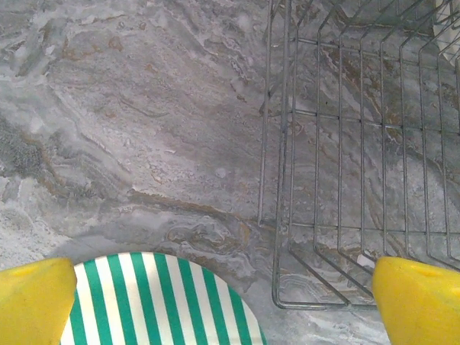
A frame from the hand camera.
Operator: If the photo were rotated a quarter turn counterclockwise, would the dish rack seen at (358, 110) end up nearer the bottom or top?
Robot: top
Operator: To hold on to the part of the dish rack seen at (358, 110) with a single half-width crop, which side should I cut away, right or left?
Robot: left
